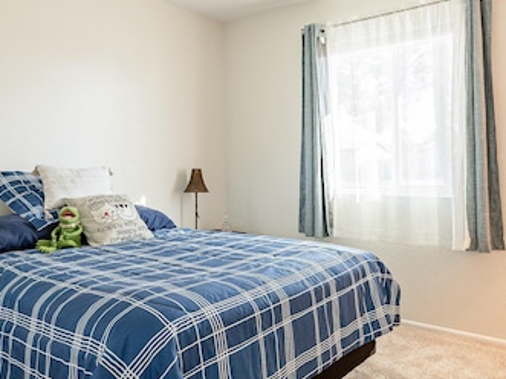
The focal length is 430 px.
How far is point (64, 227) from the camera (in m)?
2.463
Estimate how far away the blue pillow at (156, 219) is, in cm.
303.3
